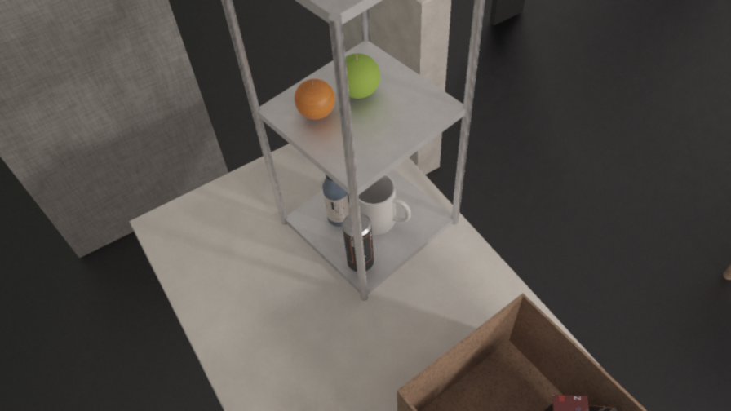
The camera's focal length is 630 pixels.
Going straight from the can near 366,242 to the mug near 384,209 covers 0.10 m.
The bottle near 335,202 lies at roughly 1.24 m from the camera.
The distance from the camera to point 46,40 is 1.52 m.
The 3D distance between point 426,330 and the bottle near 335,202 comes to 0.30 m.
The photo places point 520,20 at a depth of 2.69 m.
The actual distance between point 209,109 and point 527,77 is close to 1.25 m.
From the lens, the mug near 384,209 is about 1.23 m away.
